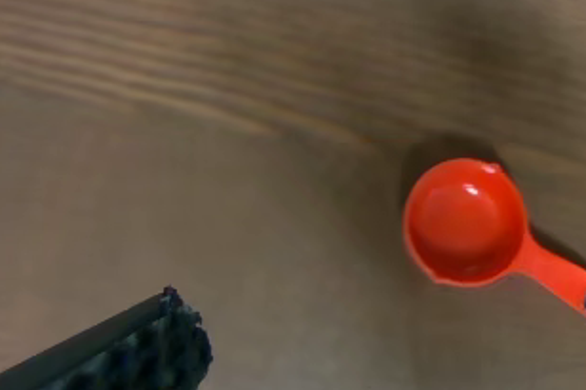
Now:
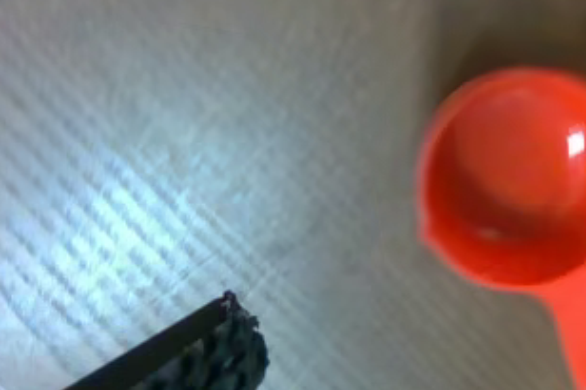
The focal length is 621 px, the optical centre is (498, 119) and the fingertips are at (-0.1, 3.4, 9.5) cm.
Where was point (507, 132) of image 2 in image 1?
[443, 215]
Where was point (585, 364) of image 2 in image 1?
[567, 293]
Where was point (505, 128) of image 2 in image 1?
[441, 214]
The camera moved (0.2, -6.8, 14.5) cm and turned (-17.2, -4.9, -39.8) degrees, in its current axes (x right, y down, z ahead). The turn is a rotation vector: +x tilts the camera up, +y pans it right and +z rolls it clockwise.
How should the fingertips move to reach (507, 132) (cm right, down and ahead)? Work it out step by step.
Same point in image 1: (443, 215)
Lens distortion: small
Without the rotation = (443, 215) rotated by (17.2, 4.9, 39.8) degrees = (506, 2)
Parallax in y = 2 - 132 = -130 px
Pixels from centre = 2 - 119 = -117 px
Depth = (focal length * move down - pixels from centre * move ahead) / parallax = (621 * (-6.8) - (-117) * 14.5) / (-130) = (-4222.8 - (-1696.5)) / (-130) = -2526.3 / (-130) = 19.4 cm
Right of the camera = (x - centre x) * depth / focal length = (507 - 498) * 19.4 / 621 = 0.3 cm
Down from the camera = (y - centre y) * depth / focal length = (132 - 119) * 19.4 / 621 = 0.4 cm
Offset = (right, down, depth) - fingertips = (0.3, 0.4, 19.4) - (-0.1, 3.4, 9.5) = (0.4, -3.0, 9.9) cm
Would the fingertips close on that exact spot? no
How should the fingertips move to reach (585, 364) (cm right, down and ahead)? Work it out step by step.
Same point in image 1: (567, 293)
Lens distortion: small
Without the rotation = (567, 293) rotated by (17.2, 4.9, 39.8) degrees = (551, 138)
Parallax in y = 138 - 364 = -226 px
Pixels from centre = 138 - 119 = 19 px
Depth = (focal length * move down - pixels from centre * move ahead) / parallax = (621 * (-6.8) - 19 * 14.5) / (-226) = (-4222.8 - 275.5) / (-226) = -4498.3 / (-226) = 19.9 cm
Right of the camera = (x - centre x) * depth / focal length = (585 - 498) * 19.9 / 621 = 2.8 cm
Down from the camera = (y - centre y) * depth / focal length = (364 - 119) * 19.9 / 621 = 7.9 cm
Offset = (right, down, depth) - fingertips = (2.8, 7.9, 19.9) - (-0.1, 3.4, 9.5) = (2.9, 4.5, 10.4) cm
Would the fingertips close on that exact spot? no
